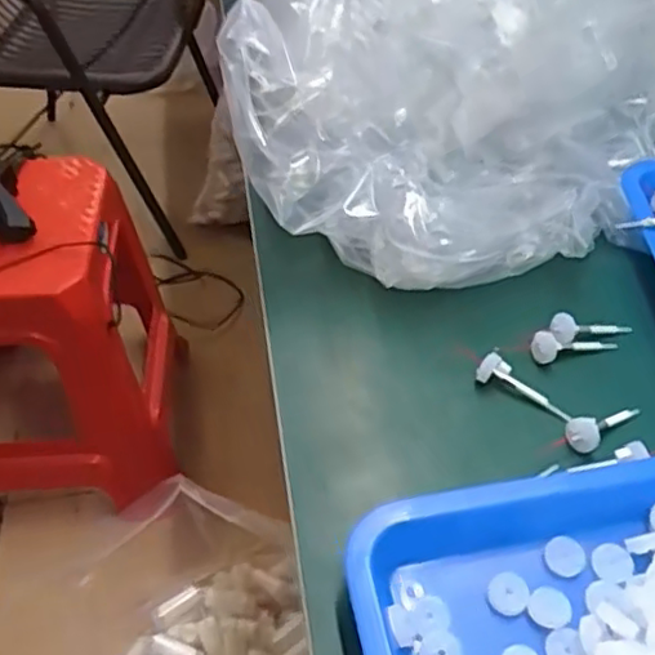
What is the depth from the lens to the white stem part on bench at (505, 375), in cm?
48.5
